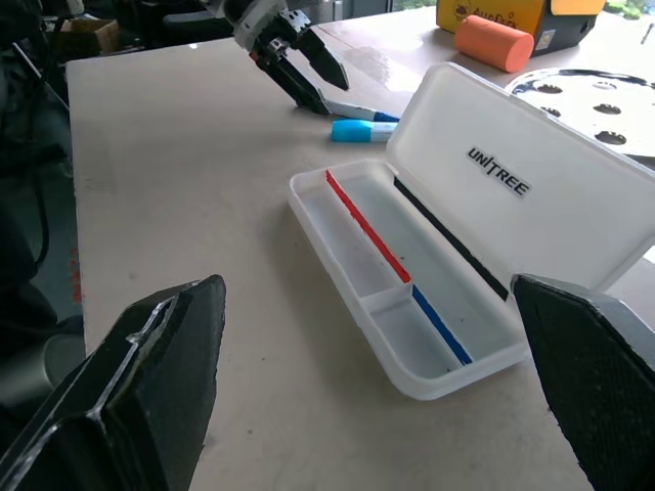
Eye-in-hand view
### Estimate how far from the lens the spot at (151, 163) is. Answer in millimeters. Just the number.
375

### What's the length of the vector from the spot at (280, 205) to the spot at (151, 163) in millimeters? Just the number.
143

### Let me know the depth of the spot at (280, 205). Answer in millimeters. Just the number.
324

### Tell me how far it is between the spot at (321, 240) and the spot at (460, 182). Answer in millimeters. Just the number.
106

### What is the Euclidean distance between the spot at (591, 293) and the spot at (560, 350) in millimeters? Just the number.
13

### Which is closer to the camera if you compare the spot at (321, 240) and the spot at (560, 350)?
spot at (560, 350)

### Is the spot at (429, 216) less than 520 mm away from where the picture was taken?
yes

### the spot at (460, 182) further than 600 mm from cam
no

